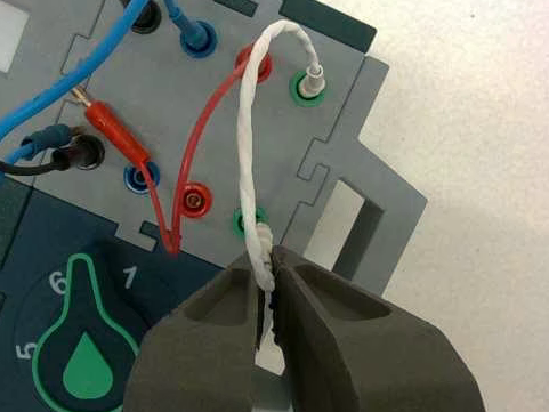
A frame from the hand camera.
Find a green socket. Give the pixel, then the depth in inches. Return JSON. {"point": [298, 97], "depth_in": 7.3}
